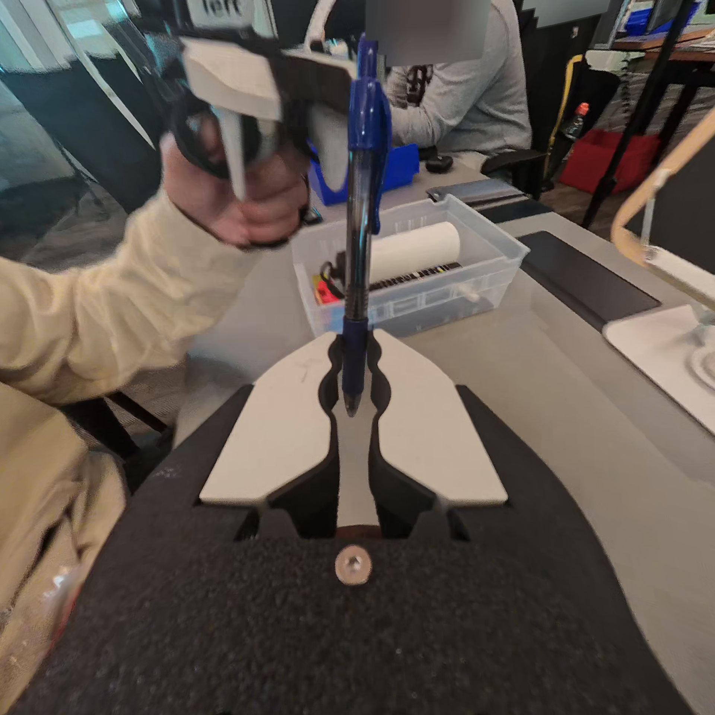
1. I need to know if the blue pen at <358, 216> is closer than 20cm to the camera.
yes
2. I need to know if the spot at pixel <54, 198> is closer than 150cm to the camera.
no
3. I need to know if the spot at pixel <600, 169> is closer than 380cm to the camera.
yes
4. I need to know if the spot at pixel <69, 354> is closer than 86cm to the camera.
yes
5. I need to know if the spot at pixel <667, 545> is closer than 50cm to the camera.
yes
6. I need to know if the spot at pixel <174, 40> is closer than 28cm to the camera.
yes
